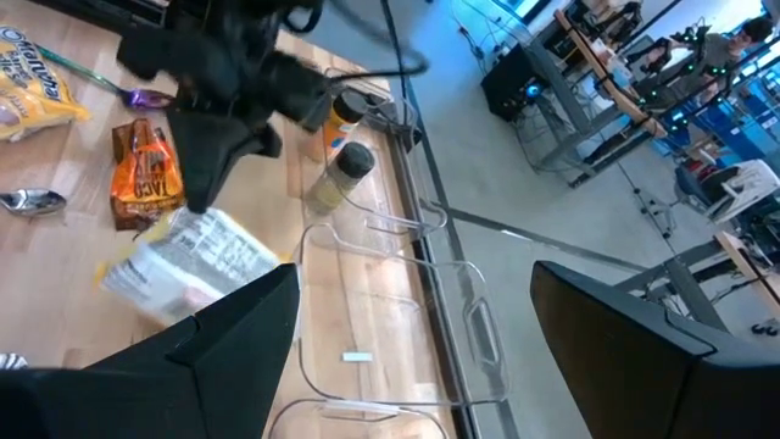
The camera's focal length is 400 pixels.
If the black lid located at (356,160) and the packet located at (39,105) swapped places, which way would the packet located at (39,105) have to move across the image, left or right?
right
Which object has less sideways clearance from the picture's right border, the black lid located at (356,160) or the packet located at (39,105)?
the black lid
